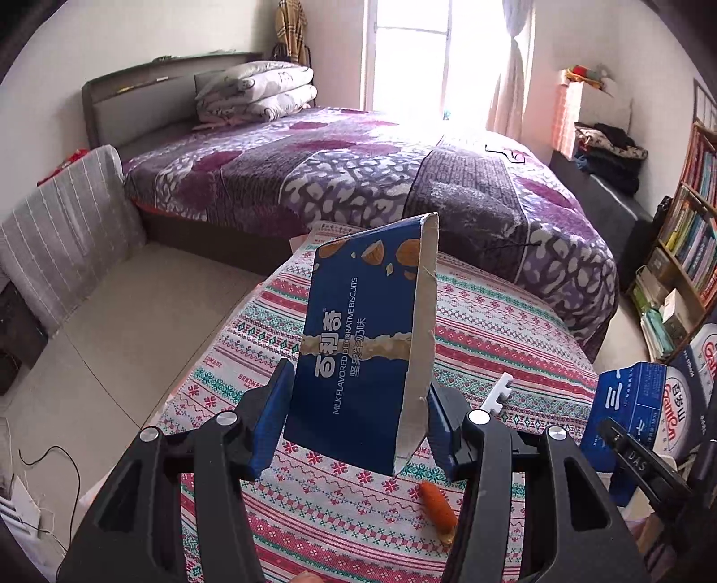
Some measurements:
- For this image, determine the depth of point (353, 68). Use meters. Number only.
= 1.860
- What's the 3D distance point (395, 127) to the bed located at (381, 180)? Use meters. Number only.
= 0.762
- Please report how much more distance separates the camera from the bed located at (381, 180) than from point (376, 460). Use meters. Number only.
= 0.473
